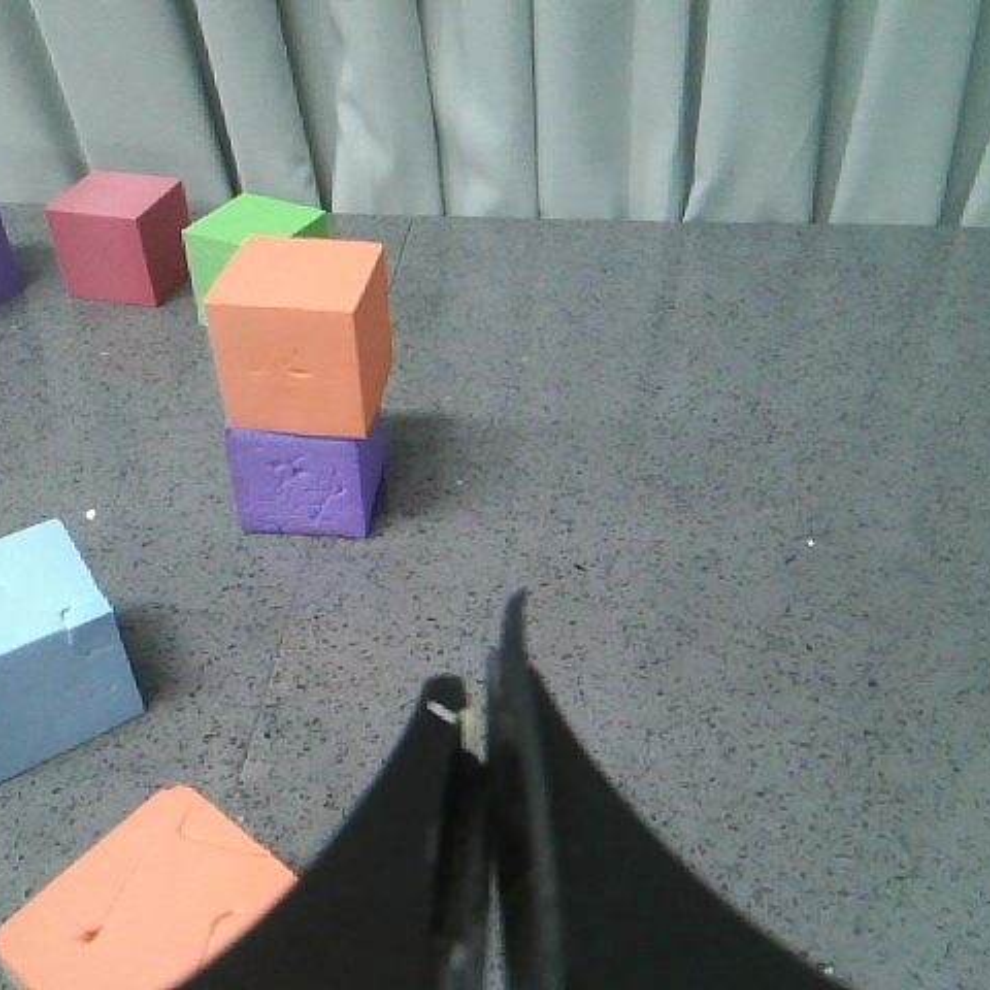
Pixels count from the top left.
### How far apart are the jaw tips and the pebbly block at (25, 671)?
285 millimetres

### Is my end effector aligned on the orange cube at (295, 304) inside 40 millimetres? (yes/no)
no

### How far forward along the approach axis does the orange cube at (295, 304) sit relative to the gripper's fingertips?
296 millimetres

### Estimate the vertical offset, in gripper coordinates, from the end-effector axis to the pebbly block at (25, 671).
117 millimetres down

